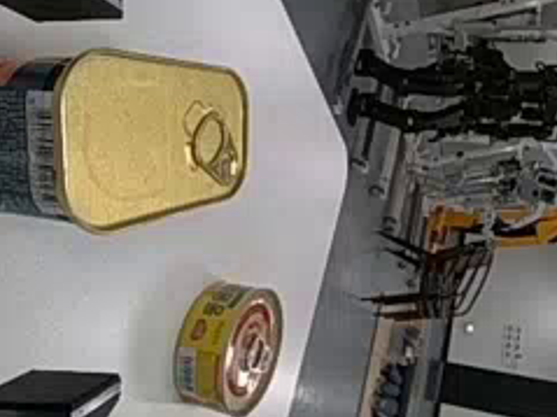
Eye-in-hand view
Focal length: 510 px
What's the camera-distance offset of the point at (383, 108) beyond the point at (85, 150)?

Looks like 2547 mm.

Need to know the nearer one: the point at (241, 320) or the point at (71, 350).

The nearer one is the point at (71, 350).

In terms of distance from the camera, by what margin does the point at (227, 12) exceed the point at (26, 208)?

Something like 135 mm.

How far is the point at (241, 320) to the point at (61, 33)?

My estimate is 172 mm.

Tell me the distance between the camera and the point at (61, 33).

About 206 mm.

